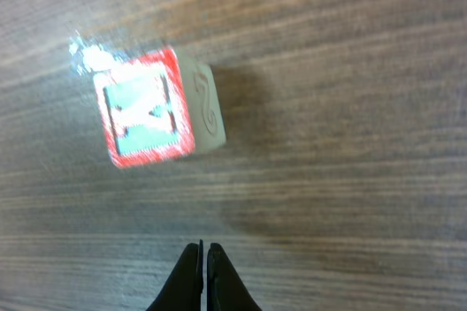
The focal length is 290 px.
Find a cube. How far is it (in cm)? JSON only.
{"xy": [156, 91], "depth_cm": 7.7}
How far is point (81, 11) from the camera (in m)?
0.126
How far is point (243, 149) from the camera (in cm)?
10.5
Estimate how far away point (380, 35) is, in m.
0.086
